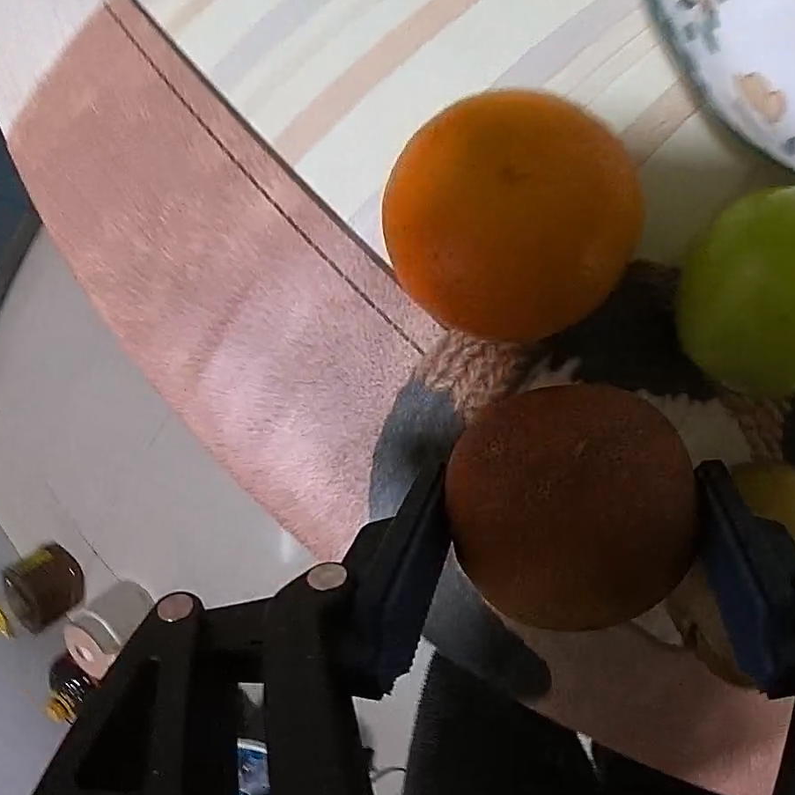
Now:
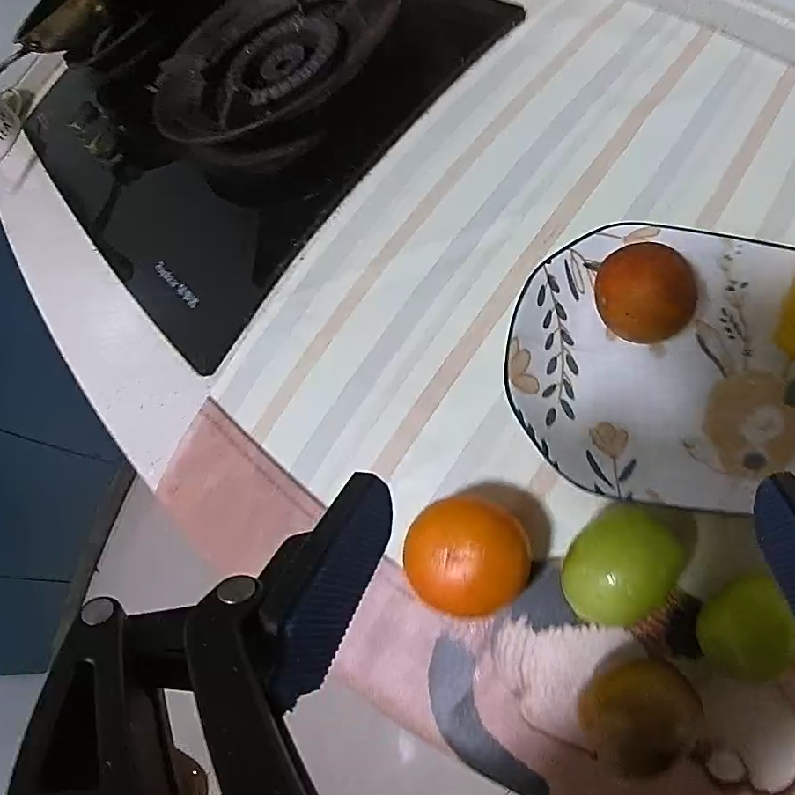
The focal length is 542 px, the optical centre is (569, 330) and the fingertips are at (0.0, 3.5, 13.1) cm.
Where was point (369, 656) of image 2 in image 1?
[270, 412]
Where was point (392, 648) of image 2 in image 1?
[314, 401]
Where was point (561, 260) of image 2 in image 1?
out of view
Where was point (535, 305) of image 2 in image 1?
out of view
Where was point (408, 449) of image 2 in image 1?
[431, 37]
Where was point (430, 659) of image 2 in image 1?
[384, 424]
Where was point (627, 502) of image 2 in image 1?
out of view
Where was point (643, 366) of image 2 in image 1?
out of view
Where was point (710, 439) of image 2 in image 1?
out of view
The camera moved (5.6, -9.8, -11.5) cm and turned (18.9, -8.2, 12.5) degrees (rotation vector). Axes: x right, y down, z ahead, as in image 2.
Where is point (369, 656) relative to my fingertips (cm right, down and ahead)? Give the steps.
Match in image 1: (270, 412)
Lens distortion: too large to triangulate
Depth ≈ 25.6 cm
Right of the camera ≈ -11.5 cm
Down from the camera ≈ 18.8 cm
Offset = (right, down, depth) - fingertips = (-11.5, 18.8, 25.6) - (0.0, 3.5, 13.1) = (-11.5, 15.3, 12.5) cm
Would closing now pinch that exact spot? no
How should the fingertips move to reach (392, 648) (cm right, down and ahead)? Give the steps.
Match in image 1: (314, 401)
Lens distortion: too large to triangulate
Depth ≈ 25.8 cm
Right of the camera ≈ -10.1 cm
Down from the camera ≈ 18.1 cm
Offset = (right, down, depth) - fingertips = (-10.1, 18.1, 25.8) - (0.0, 3.5, 13.1) = (-10.1, 14.6, 12.7) cm
Would closing now pinch that exact spot? no
